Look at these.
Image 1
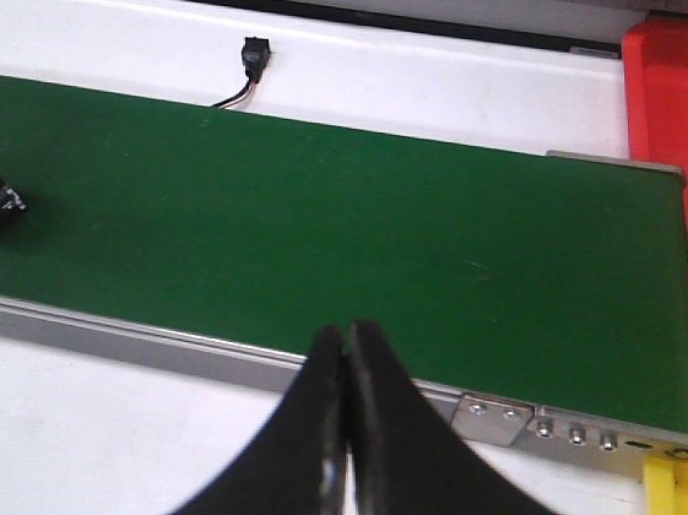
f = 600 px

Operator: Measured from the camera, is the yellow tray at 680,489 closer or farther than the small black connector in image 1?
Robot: closer
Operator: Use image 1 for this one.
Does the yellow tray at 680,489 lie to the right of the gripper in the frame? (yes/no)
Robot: Yes.
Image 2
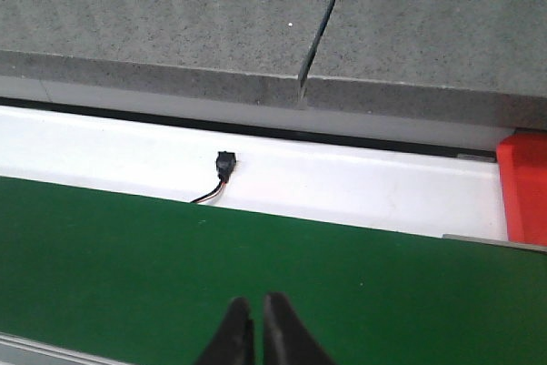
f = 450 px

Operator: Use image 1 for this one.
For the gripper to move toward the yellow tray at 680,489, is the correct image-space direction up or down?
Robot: down
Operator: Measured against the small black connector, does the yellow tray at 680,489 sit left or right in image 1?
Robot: right
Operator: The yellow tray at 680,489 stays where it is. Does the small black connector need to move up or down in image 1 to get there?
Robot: down
